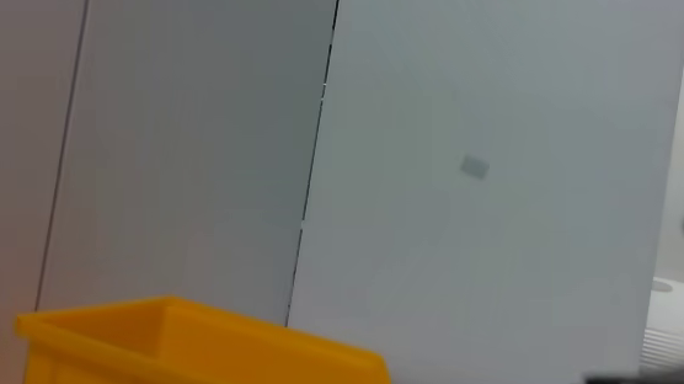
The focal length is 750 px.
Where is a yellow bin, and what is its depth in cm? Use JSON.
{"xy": [250, 371], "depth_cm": 52.4}
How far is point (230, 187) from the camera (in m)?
0.743
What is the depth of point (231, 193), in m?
0.748
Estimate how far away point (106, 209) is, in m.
0.582
